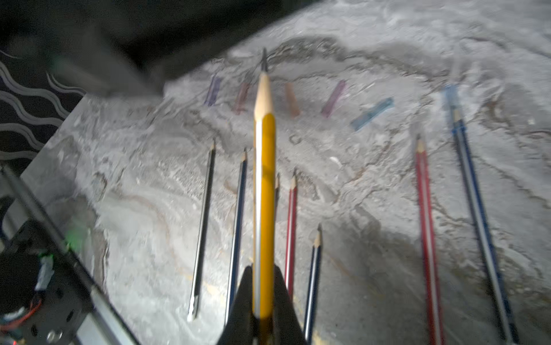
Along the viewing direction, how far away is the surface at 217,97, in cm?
It's roughly 29.4 cm from the lens.

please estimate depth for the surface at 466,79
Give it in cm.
It's 19.6 cm away.

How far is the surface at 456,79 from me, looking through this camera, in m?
I'd estimate 0.199 m.

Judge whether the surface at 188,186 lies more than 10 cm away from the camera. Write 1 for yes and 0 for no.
1

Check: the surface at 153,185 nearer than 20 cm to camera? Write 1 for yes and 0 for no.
0

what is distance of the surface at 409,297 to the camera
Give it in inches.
Around 5.8 in.

